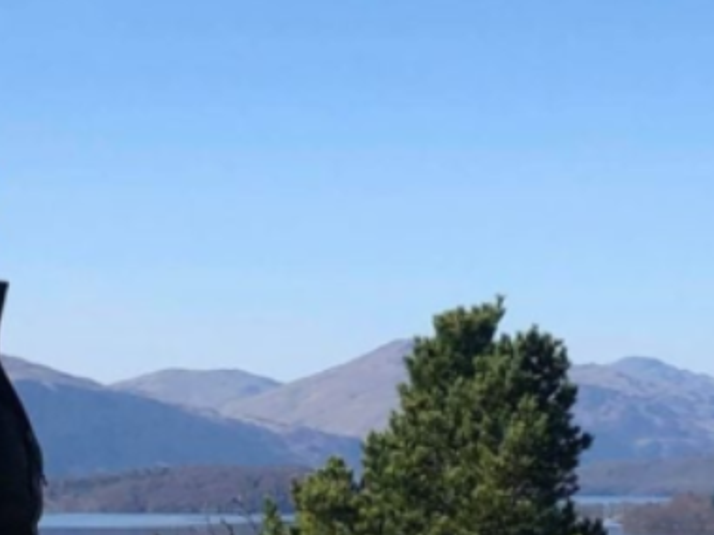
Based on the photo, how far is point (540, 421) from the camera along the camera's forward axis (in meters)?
17.6

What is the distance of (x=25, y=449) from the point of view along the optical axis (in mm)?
1717

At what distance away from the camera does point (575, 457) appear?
61.4 feet

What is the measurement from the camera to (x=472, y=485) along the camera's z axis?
17.7 m

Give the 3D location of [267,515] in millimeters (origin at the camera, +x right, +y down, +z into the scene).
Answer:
(-772, 2117, 17835)

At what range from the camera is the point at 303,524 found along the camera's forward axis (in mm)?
18417

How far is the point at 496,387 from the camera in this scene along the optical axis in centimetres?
1807

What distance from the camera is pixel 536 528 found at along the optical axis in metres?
17.8

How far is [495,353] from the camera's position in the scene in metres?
18.3

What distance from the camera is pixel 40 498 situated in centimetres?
174
